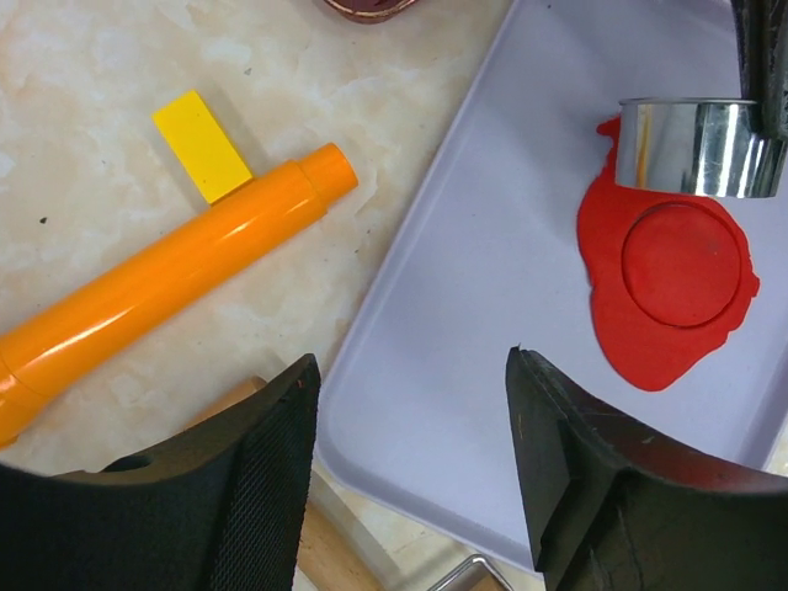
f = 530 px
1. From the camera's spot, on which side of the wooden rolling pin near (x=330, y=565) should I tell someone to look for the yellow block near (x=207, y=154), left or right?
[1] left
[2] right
1
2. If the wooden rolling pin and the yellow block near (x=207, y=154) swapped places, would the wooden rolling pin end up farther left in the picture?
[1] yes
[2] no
1
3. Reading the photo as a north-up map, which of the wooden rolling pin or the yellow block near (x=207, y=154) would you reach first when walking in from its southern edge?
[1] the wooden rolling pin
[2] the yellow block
1
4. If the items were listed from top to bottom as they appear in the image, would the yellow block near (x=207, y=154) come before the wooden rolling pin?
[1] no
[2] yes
2
